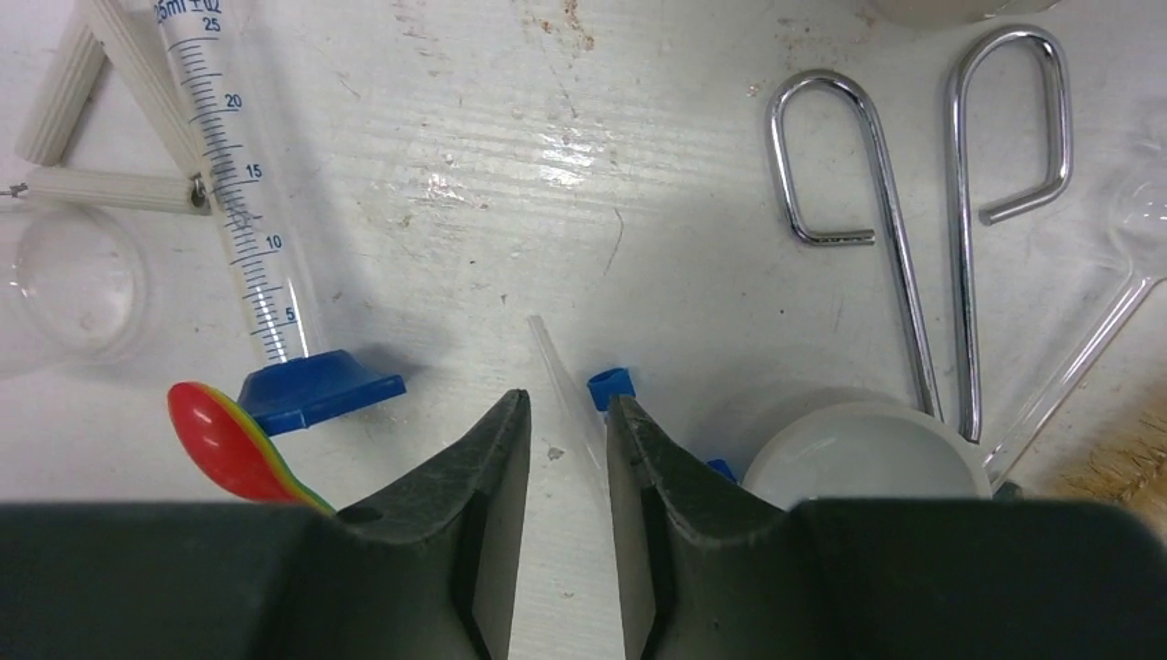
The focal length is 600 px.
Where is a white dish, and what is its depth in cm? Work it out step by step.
Position in the image: (867, 447)
Endpoints: (753, 459), (974, 446)
Apparent size = √((974 - 753)² + (459 - 446)²) = 221 px
Physical size ≈ 5.7 cm
Distance = focal length · physical size / apparent size = 600 · 5.7 / 221 = 15.5 cm
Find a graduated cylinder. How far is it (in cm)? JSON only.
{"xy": [231, 206], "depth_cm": 16.1}
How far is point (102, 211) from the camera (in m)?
0.195
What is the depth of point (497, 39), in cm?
17.1
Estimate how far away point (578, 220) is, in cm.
17.8
